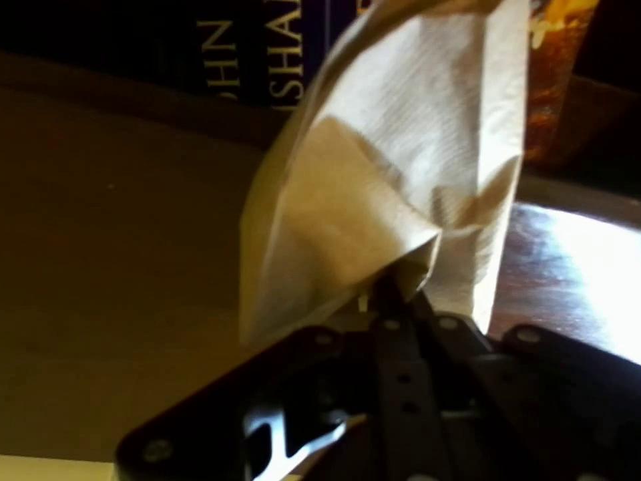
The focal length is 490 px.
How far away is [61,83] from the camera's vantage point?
0.381 feet

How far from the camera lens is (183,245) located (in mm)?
160

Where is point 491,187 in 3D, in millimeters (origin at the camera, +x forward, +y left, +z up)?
(144, -50, 15)

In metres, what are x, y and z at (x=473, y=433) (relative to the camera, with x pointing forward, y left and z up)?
(0.092, -0.028, -0.036)

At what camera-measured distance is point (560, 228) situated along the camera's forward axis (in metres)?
0.162

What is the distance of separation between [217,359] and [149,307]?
4.4 cm

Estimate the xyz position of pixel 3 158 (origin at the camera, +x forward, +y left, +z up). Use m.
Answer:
(0.130, 0.086, 0.022)

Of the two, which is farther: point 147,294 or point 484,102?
point 147,294

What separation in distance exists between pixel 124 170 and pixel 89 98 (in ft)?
0.075

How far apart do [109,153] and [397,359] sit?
0.303ft

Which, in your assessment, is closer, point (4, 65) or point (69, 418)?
point (4, 65)

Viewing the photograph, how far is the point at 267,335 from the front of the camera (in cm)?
15.6

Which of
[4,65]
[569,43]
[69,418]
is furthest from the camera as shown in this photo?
[69,418]

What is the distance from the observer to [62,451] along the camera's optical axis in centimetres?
29.4

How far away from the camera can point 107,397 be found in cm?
24.0

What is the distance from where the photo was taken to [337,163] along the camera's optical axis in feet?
0.445

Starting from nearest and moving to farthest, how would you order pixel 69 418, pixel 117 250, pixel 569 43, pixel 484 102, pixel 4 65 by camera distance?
pixel 4 65 < pixel 484 102 < pixel 117 250 < pixel 569 43 < pixel 69 418

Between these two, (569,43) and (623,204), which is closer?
(623,204)

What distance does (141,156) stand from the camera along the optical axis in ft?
0.436

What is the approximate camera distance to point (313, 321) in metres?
0.155

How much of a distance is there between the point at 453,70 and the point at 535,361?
7.5 cm

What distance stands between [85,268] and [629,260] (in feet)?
0.619
